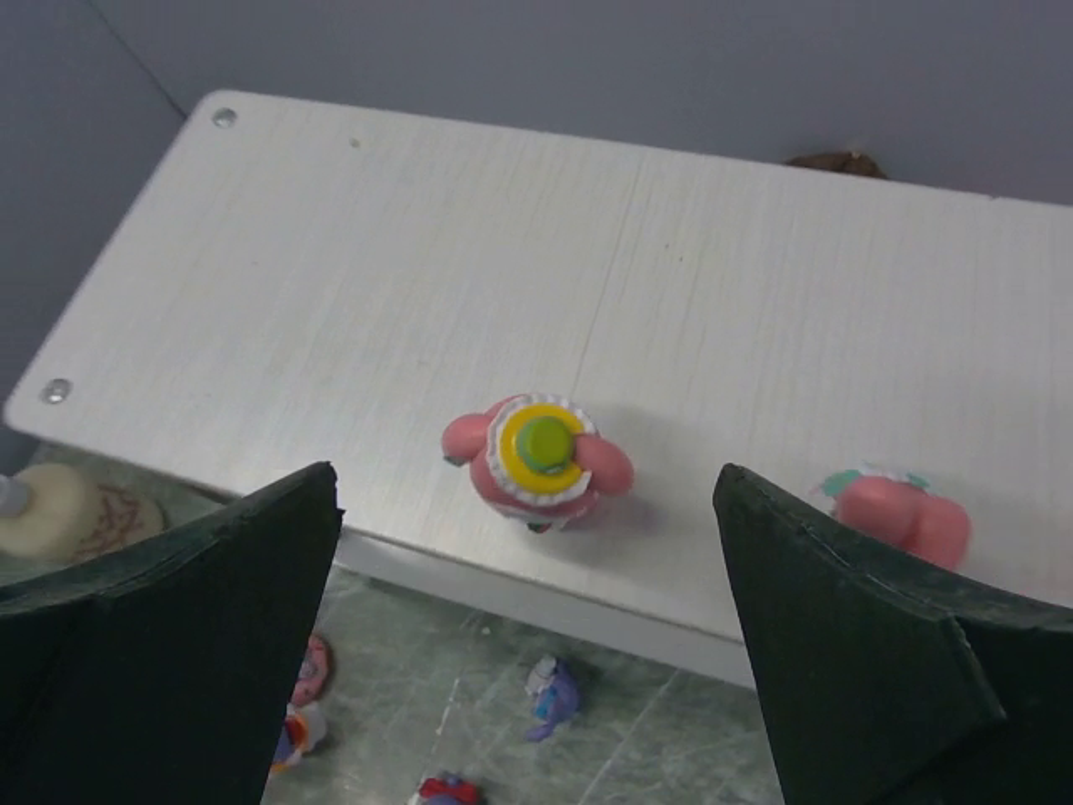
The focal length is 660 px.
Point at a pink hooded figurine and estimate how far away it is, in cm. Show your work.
Location: (542, 465)
Edge pixels: (490, 506), (583, 413)
Span in the image = √((583 - 490)² + (506 - 413)²) = 132 px
Real span ≈ 3.8 cm
Depth = focal length · real span / span in the image = 660 · 3.8 / 132 = 19.0 cm
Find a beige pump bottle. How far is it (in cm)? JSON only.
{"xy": [69, 519], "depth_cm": 52.1}
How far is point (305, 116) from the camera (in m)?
0.332
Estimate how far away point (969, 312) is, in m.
0.249
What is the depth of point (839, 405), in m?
0.241
